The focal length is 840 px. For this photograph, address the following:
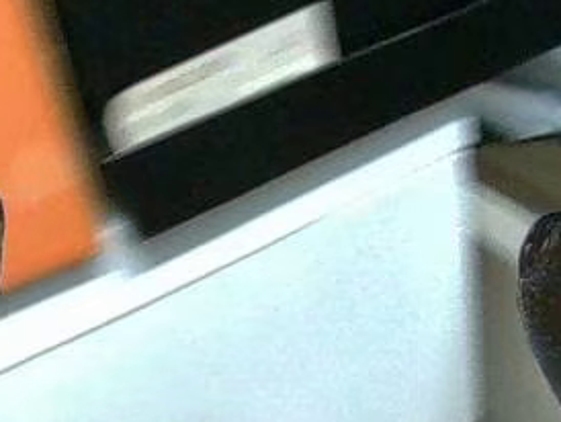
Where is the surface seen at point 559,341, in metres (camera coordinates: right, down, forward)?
(0.031, 0.014, 0.097)

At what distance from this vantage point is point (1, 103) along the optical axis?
234 mm

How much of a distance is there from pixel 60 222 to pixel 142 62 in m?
0.058

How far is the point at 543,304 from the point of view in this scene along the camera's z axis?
10.1cm

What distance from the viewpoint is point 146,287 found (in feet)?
0.960

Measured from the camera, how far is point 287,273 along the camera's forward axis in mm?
325

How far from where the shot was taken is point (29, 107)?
0.781ft

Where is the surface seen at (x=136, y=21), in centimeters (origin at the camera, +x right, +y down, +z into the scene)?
(-4.2, -5.5, 23.8)

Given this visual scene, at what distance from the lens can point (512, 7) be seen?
303 millimetres

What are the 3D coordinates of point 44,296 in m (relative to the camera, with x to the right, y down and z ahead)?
(-0.079, 0.028, 0.273)

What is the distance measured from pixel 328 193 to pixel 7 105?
0.129 metres

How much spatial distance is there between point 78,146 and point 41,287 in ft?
0.172

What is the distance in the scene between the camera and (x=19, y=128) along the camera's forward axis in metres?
0.240

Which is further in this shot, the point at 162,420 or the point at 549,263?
the point at 162,420

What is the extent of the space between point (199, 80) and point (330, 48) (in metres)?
0.047

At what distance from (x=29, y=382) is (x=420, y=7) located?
185 millimetres

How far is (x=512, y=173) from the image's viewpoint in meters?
0.392

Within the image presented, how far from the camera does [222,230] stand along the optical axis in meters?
0.298

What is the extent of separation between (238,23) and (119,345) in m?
0.122

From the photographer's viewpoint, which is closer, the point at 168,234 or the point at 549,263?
the point at 549,263

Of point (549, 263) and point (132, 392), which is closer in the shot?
point (549, 263)
